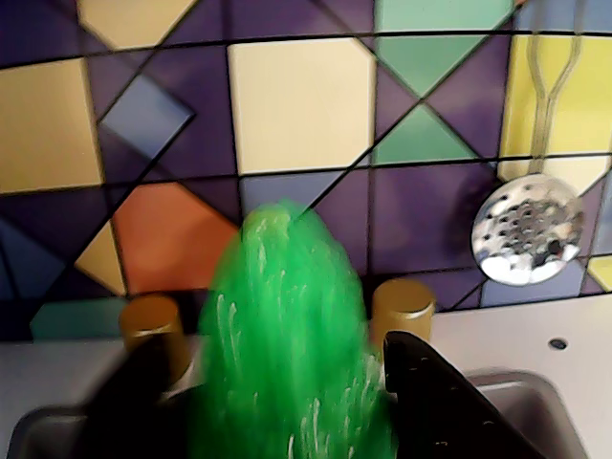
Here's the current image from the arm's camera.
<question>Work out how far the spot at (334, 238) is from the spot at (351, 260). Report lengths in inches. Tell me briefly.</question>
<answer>Around 1.2 in.</answer>
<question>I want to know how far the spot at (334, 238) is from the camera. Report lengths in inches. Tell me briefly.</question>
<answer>21.8 in or so.</answer>
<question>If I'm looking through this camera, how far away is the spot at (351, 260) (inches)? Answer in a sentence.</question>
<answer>I'd estimate 22.4 in.</answer>
